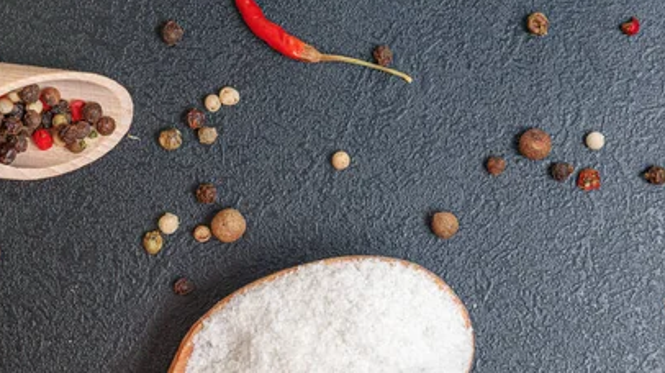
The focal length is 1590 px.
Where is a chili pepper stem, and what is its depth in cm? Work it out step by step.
Pixel: (364, 64)
Opposite edges: (320, 56), (411, 77)
Apparent span = √((411 - 320)² + (77 - 56)²) = 93 px
Actual span ≈ 2.1 cm
Depth = focal length × actual span / apparent span = 1590 × 2.1 / 93 = 35.9 cm
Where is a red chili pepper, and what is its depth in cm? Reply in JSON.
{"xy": [284, 35], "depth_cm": 35.3}
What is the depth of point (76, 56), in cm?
35.8
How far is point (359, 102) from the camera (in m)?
0.36
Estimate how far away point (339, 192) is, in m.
0.36
